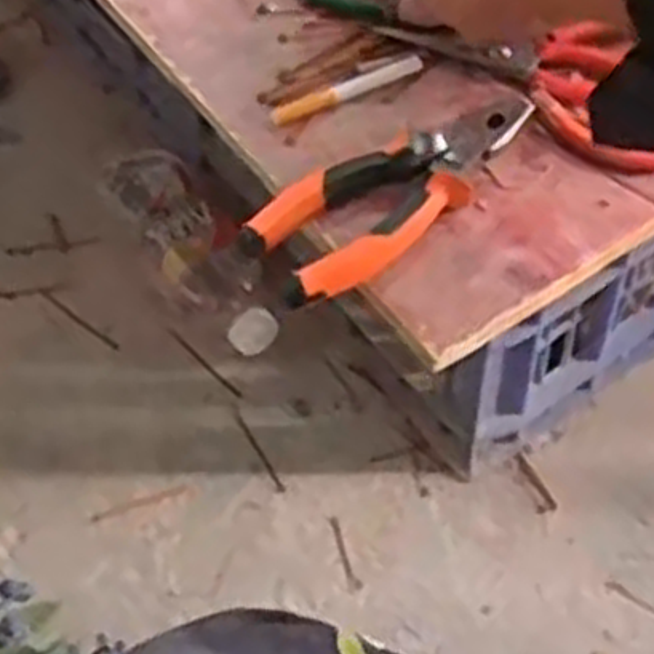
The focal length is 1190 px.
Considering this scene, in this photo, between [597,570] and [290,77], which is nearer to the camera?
[290,77]

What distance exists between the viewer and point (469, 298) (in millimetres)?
548

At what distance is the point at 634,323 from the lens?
1.051 m

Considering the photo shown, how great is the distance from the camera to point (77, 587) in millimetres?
939

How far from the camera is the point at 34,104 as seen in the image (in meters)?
1.206

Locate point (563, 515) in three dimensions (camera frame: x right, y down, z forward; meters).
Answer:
(0.192, 0.153, 0.967)

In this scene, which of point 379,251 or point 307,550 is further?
point 307,550

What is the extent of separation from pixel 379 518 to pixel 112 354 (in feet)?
0.909

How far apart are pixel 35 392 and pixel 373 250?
1.848ft

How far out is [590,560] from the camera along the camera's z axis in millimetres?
950

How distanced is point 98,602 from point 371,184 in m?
0.493

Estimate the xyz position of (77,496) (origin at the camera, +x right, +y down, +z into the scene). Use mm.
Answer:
(-203, 138, 982)

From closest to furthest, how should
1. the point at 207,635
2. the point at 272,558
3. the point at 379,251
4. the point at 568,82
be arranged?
the point at 207,635
the point at 379,251
the point at 568,82
the point at 272,558

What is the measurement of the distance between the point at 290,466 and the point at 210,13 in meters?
0.447

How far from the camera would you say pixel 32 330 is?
106.2 cm

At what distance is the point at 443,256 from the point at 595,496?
482mm

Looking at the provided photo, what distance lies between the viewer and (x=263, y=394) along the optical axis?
1.025 metres

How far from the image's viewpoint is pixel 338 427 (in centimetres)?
100.9

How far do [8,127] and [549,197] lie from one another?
0.759 meters

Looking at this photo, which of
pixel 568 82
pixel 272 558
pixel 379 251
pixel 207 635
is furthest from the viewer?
pixel 272 558

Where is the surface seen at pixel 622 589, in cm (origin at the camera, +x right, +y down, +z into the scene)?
(23.1, 20.5, 92.9)

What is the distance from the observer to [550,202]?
56.8 centimetres

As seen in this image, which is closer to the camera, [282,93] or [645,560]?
[282,93]
